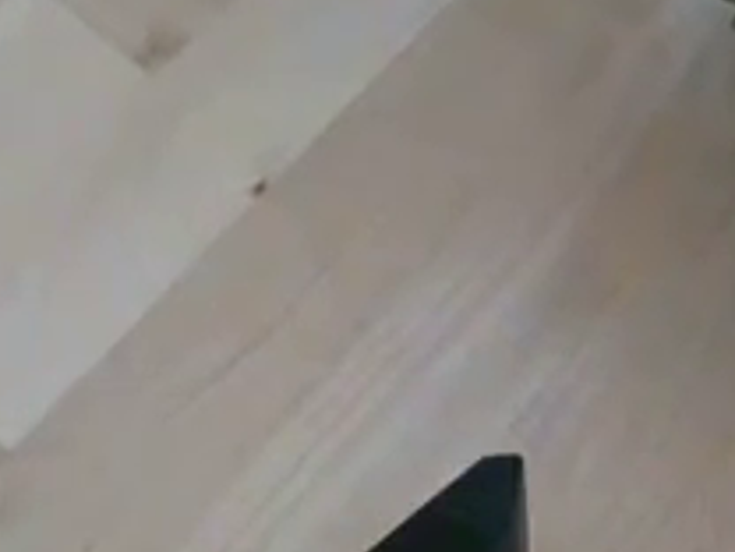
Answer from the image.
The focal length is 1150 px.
Prompt: Guess how far the surface at column 160, row 168 is from the lens. Report lengths in m. Return JSON.
Response: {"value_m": 0.325}

Prompt: What's the camera's distance to the surface at column 132, row 337? Report lengths in m. Return JSON.
Response: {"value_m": 0.311}

Prompt: distance from camera to the surface at column 181, row 281? Report lengths in m. Return JSON.
Response: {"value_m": 0.315}

Prompt: Find the distance between the surface at column 160, row 168 and the surface at column 323, row 334. Report lengths in m. Return JSON.
Response: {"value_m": 0.064}

